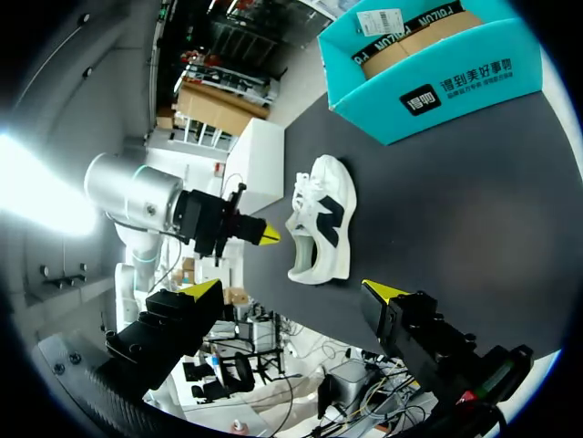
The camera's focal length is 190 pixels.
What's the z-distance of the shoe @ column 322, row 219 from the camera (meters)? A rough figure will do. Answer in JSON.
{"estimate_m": 0.4}
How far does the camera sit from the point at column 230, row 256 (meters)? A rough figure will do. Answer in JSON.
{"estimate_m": 3.8}
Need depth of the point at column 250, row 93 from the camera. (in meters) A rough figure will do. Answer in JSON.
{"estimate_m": 3.0}
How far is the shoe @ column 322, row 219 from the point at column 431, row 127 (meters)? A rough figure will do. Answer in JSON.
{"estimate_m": 0.3}
